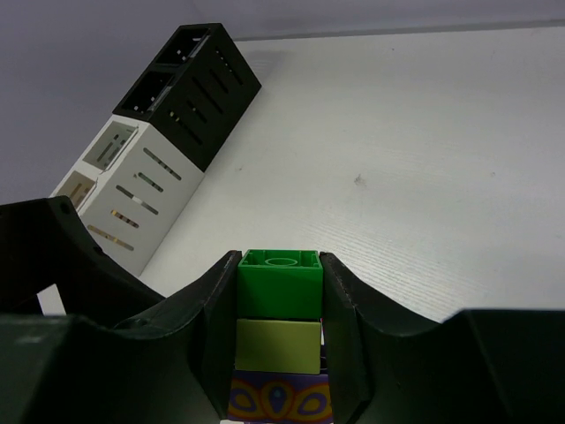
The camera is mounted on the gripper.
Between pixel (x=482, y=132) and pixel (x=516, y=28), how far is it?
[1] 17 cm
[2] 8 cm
[1]
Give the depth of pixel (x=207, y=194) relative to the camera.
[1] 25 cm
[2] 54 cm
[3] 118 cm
[2]
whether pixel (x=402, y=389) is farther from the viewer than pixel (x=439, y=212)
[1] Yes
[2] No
[2]
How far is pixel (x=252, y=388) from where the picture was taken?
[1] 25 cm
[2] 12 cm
[2]
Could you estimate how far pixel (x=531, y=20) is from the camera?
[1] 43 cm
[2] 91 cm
[1]
